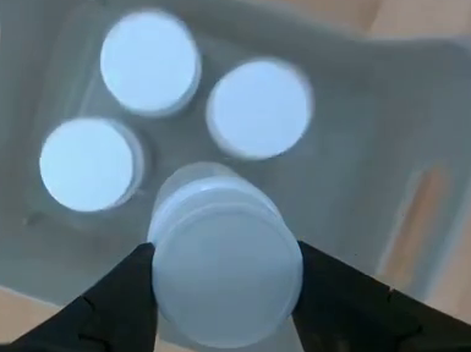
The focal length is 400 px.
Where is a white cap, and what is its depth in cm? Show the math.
Pixel: (258, 109)
Endpoints: (207, 109), (312, 109)
Apparent size = 312 - 207 = 105 px
Physical size: about 3.9 cm
Depth = focal length * physical size / apparent size = 400 * 3.9 / 105 = 14.9 cm
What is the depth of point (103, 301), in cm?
7.2
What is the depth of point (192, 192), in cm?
10.2
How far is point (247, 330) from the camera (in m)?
0.096
